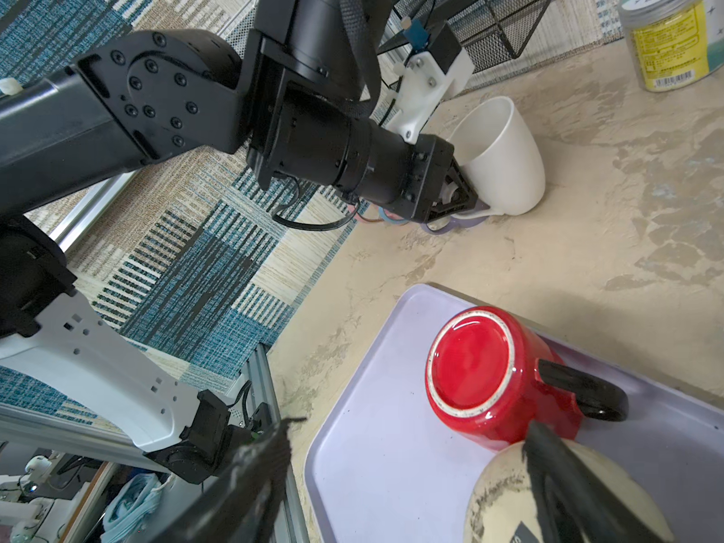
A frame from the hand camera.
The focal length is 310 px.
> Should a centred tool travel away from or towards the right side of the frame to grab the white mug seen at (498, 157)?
towards
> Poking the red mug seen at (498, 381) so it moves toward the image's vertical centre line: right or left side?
right
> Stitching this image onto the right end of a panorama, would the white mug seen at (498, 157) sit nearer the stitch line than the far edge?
no
